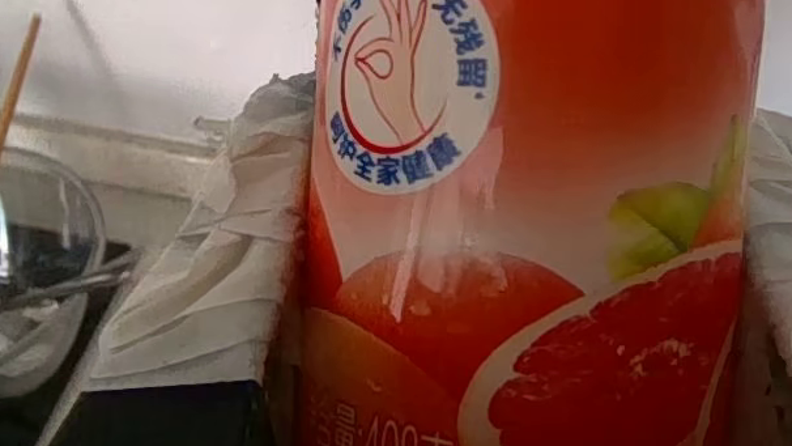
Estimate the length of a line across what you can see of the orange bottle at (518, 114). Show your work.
Actual span ≈ 5.1 cm
Opposite edges: (315, 97), (746, 134)
Span in pixels = √((746 - 315)² + (134 - 97)²) = 433 px
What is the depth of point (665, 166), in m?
0.091
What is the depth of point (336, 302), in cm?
10.0
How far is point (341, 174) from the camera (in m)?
0.099
